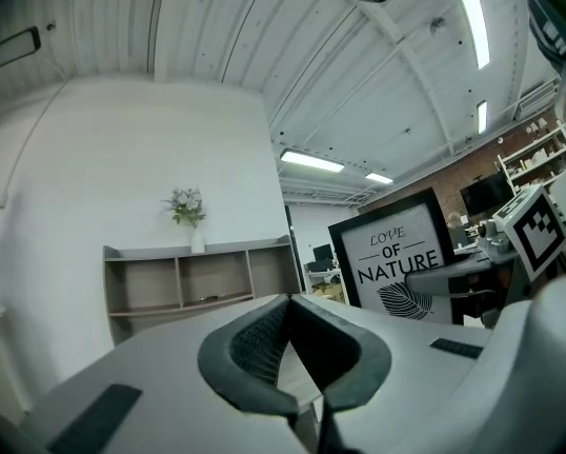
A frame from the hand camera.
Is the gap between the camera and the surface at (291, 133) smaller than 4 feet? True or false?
False
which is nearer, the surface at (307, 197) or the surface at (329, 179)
The surface at (329, 179)
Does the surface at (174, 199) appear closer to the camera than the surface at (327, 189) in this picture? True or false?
True
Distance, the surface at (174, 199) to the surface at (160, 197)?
Approx. 0.5 feet
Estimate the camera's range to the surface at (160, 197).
Approx. 2.5 feet
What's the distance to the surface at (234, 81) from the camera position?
Approx. 4.2 feet
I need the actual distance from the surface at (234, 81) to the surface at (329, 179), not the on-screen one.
Approx. 9.9 feet
